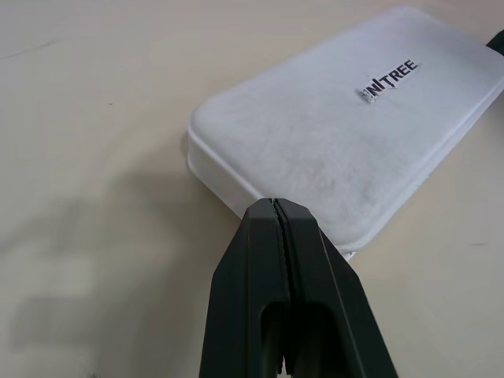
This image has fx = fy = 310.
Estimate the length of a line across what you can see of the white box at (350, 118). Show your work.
Actual size ~ 8.0 cm
Opposite edges: (287, 61), (421, 181)
Size in pixels = sqrt((421 - 287)**2 + (181 - 61)**2) = 180 px
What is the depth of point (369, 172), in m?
0.114
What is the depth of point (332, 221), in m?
0.101
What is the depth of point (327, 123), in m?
0.125
